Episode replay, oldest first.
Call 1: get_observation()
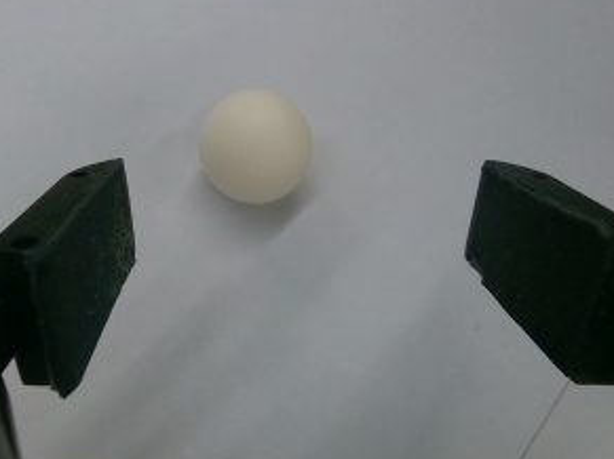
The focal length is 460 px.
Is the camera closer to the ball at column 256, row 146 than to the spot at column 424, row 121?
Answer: Yes.
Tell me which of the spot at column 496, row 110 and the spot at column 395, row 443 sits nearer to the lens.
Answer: The spot at column 395, row 443.
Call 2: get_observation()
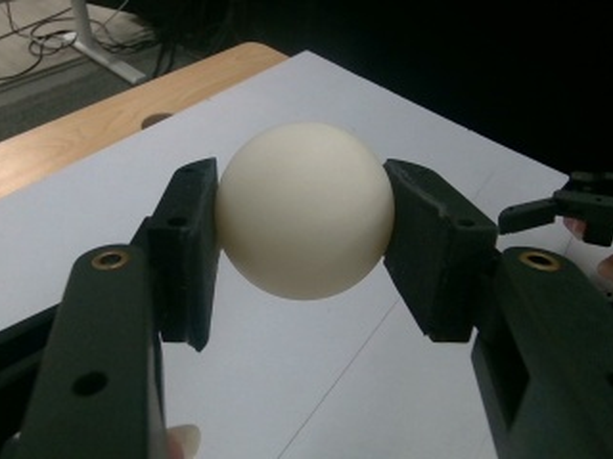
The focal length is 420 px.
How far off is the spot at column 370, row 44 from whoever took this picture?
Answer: 128.3 centimetres.
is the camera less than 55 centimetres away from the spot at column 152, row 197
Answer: Yes.
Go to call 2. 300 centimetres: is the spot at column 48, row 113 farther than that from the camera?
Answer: No.
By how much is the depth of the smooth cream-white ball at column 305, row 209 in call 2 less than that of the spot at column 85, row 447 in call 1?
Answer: 3.3 centimetres.
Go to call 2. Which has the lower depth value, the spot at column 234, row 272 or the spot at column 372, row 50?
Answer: The spot at column 234, row 272.
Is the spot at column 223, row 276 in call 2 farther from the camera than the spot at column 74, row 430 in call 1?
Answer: Yes.
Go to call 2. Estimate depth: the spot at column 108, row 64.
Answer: 175.0 centimetres.
